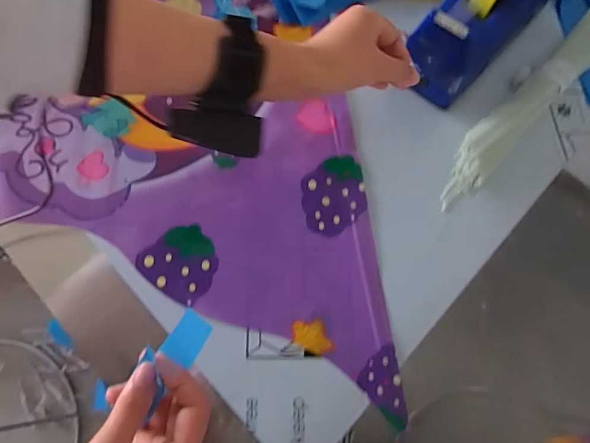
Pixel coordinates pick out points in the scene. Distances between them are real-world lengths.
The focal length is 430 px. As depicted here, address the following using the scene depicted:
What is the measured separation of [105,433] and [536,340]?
0.80m

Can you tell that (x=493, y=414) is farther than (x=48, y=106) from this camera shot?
Yes

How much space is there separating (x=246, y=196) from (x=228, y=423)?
19.5 centimetres

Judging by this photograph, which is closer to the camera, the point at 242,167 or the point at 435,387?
the point at 242,167

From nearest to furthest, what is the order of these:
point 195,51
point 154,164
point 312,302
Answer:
point 195,51 < point 312,302 < point 154,164

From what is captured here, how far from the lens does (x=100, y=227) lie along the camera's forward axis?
406 millimetres

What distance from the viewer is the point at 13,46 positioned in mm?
213

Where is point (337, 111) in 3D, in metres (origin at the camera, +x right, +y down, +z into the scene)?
(0.045, -0.118, 0.448)

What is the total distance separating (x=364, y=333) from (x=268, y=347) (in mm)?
82

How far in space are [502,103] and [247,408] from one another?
0.38 metres

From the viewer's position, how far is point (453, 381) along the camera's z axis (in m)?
0.83

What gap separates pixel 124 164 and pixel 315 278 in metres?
0.22

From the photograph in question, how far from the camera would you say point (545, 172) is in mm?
435

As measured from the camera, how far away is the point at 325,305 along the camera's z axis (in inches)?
15.14

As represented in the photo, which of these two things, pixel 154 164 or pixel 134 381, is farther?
pixel 154 164

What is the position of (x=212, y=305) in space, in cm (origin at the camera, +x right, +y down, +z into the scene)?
(-7.3, 7.2, 38.5)

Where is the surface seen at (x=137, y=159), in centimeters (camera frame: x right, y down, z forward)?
(-16.2, -6.5, 43.2)

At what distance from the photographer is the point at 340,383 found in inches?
14.37

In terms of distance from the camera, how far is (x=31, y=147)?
0.43 metres

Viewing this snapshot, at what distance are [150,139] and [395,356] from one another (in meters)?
0.32

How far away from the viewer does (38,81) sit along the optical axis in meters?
0.23

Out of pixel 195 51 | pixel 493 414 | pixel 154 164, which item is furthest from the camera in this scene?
pixel 493 414

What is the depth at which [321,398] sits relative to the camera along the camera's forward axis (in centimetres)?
36.1
